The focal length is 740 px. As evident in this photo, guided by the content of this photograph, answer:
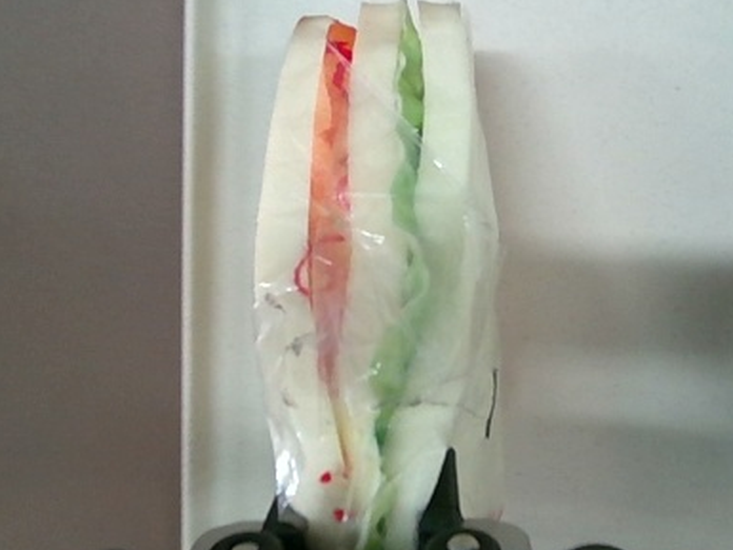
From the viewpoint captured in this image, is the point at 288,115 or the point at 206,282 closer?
the point at 288,115

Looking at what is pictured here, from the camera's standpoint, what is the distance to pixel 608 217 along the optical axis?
0.227m

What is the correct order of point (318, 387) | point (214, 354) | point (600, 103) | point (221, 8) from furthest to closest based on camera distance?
point (214, 354), point (221, 8), point (600, 103), point (318, 387)

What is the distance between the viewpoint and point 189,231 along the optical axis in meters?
0.251

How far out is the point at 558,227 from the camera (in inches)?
9.10

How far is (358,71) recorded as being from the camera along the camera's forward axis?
0.152m

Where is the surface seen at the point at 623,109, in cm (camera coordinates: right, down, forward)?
(7.9, -5.1, 22.0)

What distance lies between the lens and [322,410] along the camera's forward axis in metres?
0.137

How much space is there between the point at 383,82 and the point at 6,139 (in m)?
0.184

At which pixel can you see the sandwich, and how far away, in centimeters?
(379, 320), 13.7 centimeters

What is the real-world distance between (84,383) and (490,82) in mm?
186

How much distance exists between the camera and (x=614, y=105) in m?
0.220

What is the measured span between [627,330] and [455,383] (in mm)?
114

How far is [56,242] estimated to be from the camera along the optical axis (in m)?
0.279

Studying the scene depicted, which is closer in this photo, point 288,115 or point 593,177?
point 288,115

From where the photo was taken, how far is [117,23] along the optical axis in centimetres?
25.7

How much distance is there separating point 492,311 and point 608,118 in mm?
102

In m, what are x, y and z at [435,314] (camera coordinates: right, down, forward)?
(0.013, 0.007, 0.139)
